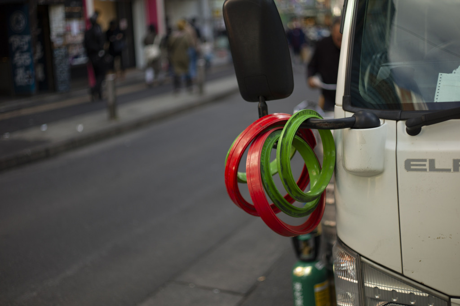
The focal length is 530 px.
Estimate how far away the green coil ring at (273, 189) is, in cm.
235.4
